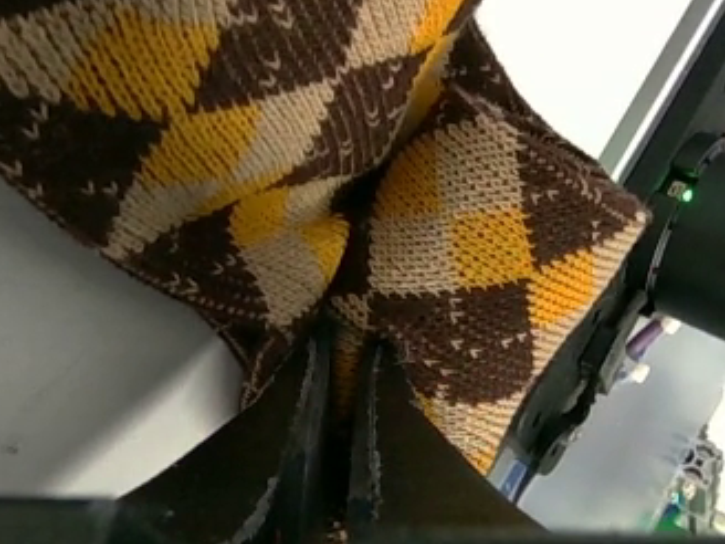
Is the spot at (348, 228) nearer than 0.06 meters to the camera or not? Nope.
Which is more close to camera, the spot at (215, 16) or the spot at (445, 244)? The spot at (215, 16).
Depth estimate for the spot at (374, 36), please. 0.116 meters.
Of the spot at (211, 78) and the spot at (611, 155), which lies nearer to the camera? The spot at (211, 78).
